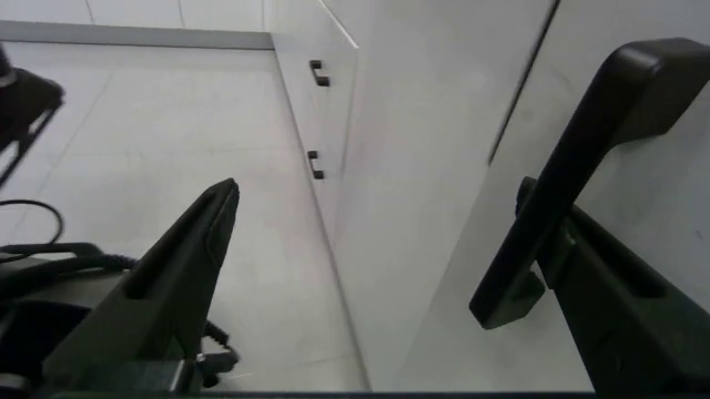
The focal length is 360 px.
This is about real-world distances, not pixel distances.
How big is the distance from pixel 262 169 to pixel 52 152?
72.7 cm

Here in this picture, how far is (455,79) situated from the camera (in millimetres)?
268

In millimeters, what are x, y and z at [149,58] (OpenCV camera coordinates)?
(-1002, -714, 1783)

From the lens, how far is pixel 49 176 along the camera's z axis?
1.102 metres

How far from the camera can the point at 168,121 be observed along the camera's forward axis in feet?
4.363

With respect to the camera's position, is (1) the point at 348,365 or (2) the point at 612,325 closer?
(2) the point at 612,325

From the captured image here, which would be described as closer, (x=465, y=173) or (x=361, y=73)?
(x=465, y=173)

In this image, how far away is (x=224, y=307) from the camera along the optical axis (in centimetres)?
78.1

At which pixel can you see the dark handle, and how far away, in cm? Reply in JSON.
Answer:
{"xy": [588, 166], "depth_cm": 9.8}

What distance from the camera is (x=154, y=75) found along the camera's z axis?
5.345ft

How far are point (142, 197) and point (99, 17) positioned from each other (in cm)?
126.7

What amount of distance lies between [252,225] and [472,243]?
0.784 m

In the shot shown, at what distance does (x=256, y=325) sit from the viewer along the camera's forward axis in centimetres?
75.6

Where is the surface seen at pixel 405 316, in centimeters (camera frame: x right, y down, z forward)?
(6.1, 12.9, 40.7)

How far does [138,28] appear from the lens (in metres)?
1.759

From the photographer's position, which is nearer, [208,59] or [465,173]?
[465,173]

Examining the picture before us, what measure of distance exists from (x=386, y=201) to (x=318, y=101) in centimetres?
46.4

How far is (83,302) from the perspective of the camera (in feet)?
1.692
